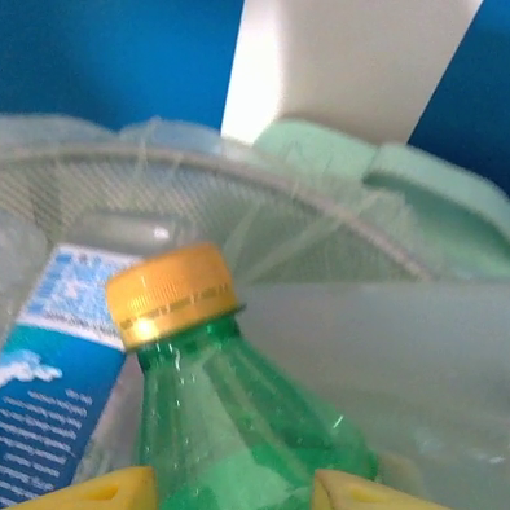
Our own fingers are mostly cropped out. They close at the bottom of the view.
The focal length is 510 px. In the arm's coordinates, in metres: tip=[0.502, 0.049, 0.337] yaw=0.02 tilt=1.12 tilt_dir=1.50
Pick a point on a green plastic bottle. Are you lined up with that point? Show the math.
Green plastic bottle: at (236, 439)
Going straight down, the gripper lands at: (230, 501)
Gap right in the image ≈ 0.000 m
Gap up in the image ≈ 0.012 m
Image right, in the arm's axes = (cos(yaw), sin(yaw)) = (cos(0.02), sin(0.02)) = (1.000, 0.020)
Image up, in the arm's axes = (-sin(yaw), cos(yaw)) = (-0.020, 1.000)
Move = gap right * image right + gap up * image up = 0.000 * (1.000, 0.020) + 0.012 * (-0.020, 1.000) = (0.000, 0.012) m
New position = tip + move = (0.502, 0.049) + (0.000, 0.012) = (0.502, 0.061) m
Distance to move = sqrt(0.000^2 + 0.012^2) = 0.012 m
Lined up (within 0.02 m)? 0.012 < 0.02, so yes
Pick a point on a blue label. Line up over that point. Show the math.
Blue label: at (31, 417)
Going straight down, the gripper lands at: (230, 501)
Gap right in the image ≈ -0.048 m
Gap up in the image ≈ 0.028 m
Image right, in the arm's axes = (cos(yaw), sin(yaw)) = (cos(0.02), sin(0.02)) = (1.000, 0.020)
Image up, in the arm's axes = (-sin(yaw), cos(yaw)) = (-0.020, 1.000)
Move = gap right * image right + gap up * image up = -0.048 * (1.000, 0.020) + 0.028 * (-0.020, 1.000) = (-0.049, 0.027) m
New position = tip + move = (0.502, 0.049) + (-0.049, 0.027) = (0.453, 0.076) m
Distance to move = sqrt((-0.049)^2 + 0.027^2) = 0.056 m
Lined up before moving (within 0.02 m)? 0.056 >= 0.02, so no
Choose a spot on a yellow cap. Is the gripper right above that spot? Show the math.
Yellow cap: at (181, 288)
Going straight down, the gripper lands at: (230, 501)
Gap right in the image ≈ -0.014 m
Gap up in the image ≈ 0.041 m
Image right, in the arm's axes = (cos(yaw), sin(yaw)) = (cos(0.02), sin(0.02)) = (1.000, 0.020)
Image up, in the arm's axes = (-sin(yaw), cos(yaw)) = (-0.020, 1.000)
Move = gap right * image right + gap up * image up = -0.014 * (1.000, 0.020) + 0.041 * (-0.020, 1.000) = (-0.015, 0.041) m
New position = tip + move = (0.502, 0.049) + (-0.015, 0.041) = (0.487, 0.090) m
Distance to move = sqrt((-0.015)^2 + 0.041^2) = 0.044 m
Lined up (within 0.02 m)? 0.044 >= 0.02, so no
